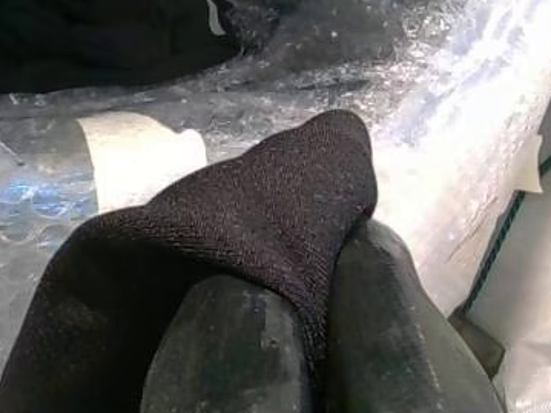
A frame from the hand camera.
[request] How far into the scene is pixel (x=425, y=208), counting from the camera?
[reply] Approx. 272 mm
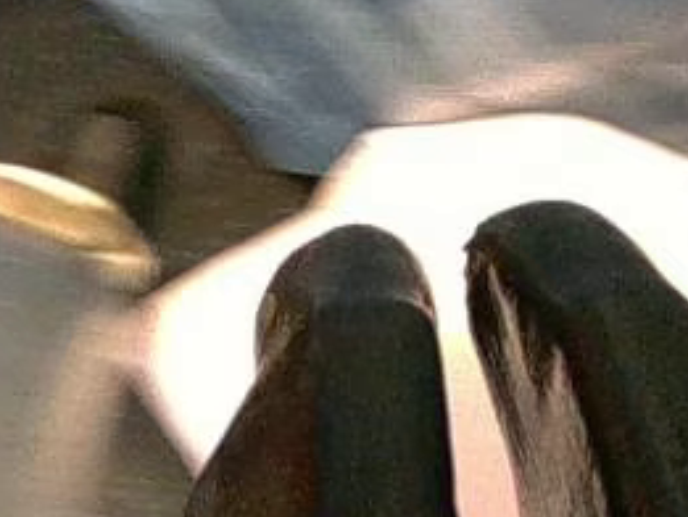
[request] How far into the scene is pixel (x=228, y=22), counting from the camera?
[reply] Approx. 322 mm
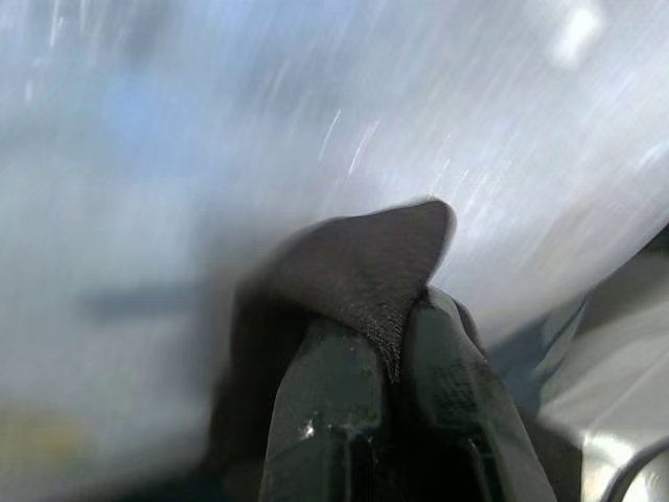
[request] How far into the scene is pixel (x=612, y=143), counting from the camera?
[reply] Approx. 176 mm
